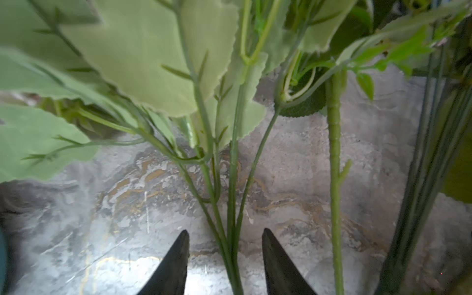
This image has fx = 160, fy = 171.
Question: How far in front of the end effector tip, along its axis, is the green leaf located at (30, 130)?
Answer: 0.6 centimetres

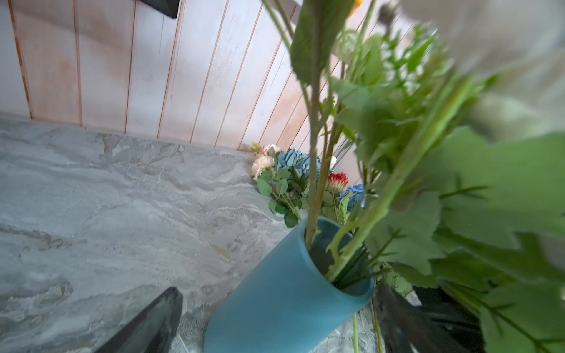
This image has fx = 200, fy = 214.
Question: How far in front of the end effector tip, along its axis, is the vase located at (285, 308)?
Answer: 3.1 centimetres

